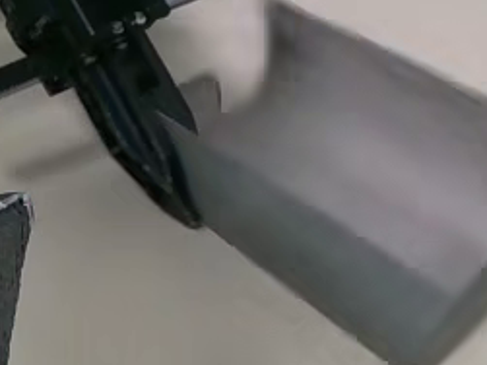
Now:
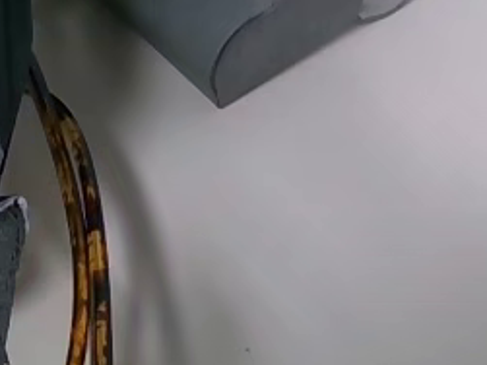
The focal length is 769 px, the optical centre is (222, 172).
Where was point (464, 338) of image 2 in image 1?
out of view
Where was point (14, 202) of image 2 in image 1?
on the gripper
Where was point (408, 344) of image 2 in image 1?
out of view
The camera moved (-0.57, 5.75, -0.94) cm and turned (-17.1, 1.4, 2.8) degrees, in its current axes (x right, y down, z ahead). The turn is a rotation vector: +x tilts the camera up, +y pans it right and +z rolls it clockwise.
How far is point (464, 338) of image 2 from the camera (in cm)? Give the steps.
In image 1: out of view, so can't triangulate
Estimated depth: about 18.0 cm
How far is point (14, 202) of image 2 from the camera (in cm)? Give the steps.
In image 1: it moves with the camera, so can't triangulate
Estimated depth: about 9.8 cm
